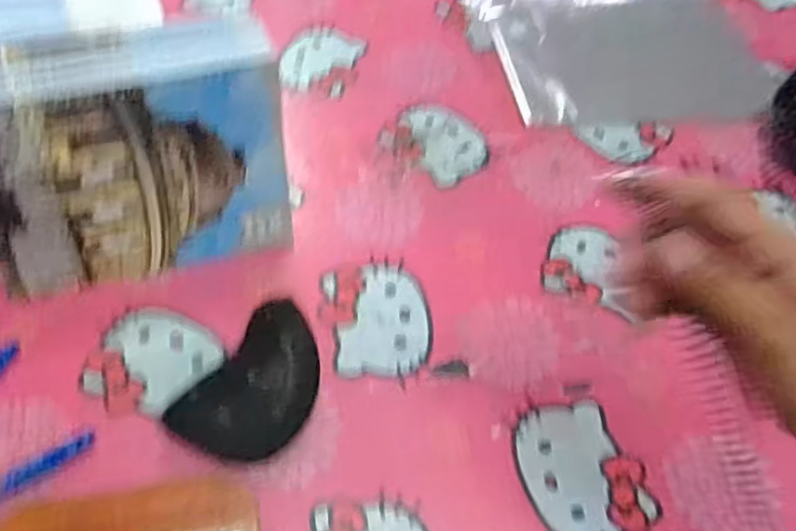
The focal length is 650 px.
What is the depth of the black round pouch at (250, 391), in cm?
40.2
